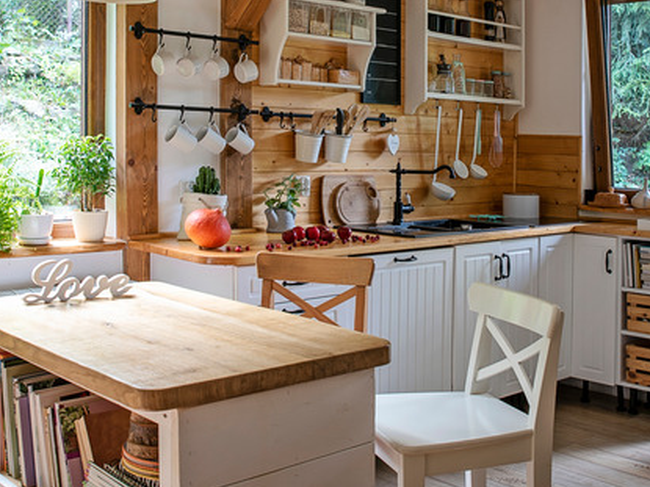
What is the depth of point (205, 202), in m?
3.696
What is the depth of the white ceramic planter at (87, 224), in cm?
357.6
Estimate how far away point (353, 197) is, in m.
4.406
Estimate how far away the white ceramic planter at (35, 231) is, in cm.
343.1
